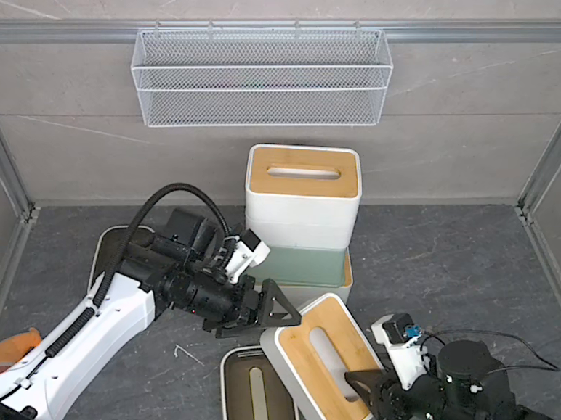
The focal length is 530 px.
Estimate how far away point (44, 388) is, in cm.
46.1
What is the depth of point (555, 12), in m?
0.930
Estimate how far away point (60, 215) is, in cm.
122.3
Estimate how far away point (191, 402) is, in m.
0.931
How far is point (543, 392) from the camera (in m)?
0.941
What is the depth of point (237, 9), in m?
0.916
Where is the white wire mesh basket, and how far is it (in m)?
(206, 91), 1.008 m
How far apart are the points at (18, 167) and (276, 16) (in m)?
0.668
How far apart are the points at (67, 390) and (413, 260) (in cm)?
83.9
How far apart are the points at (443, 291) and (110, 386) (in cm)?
67.7
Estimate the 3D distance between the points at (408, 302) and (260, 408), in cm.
39.2
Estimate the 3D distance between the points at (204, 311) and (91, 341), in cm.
20.1
